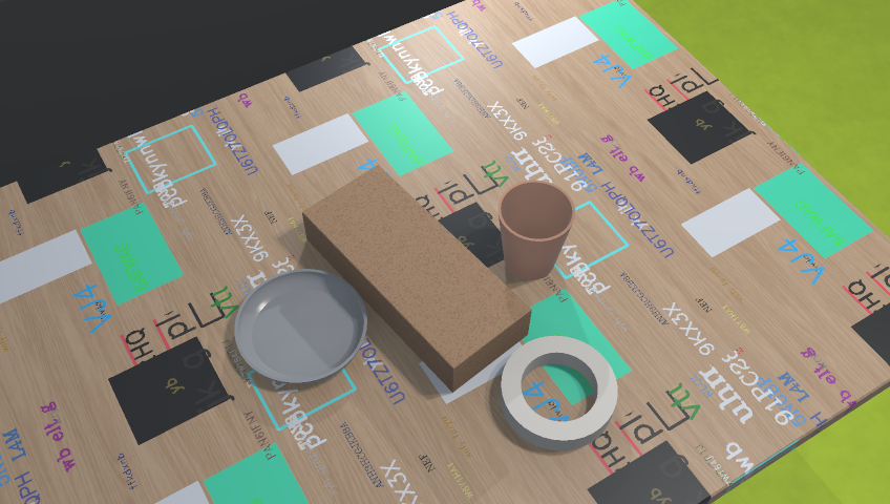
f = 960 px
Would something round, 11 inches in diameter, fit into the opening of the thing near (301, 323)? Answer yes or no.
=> No.
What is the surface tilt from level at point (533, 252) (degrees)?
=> 82°.
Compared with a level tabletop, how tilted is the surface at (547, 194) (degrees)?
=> 82°.
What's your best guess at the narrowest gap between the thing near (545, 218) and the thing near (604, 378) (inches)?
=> 3 inches.
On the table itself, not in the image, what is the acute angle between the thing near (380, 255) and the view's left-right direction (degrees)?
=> 49°.
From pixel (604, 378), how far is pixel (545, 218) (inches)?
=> 8 inches.
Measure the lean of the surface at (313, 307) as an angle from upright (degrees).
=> 90°.
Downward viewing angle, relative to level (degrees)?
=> 55°.
